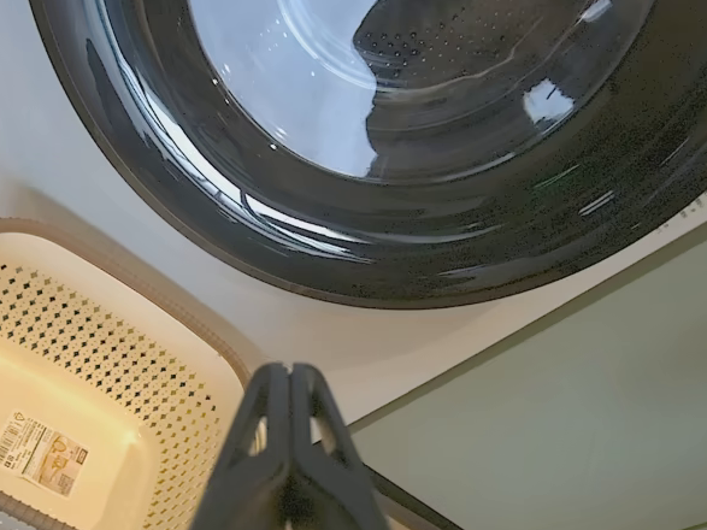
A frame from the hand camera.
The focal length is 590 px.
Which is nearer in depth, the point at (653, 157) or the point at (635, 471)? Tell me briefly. Pretty sure it's the point at (653, 157).
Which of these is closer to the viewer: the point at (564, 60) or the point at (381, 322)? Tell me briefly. the point at (564, 60)
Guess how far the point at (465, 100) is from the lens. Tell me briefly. It's roughly 0.438 meters from the lens.
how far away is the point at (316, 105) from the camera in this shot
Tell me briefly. Estimated at 0.446 meters.
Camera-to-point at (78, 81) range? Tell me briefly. Looks like 0.404 meters.
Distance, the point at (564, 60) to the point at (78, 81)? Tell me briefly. They're about 0.331 meters apart.
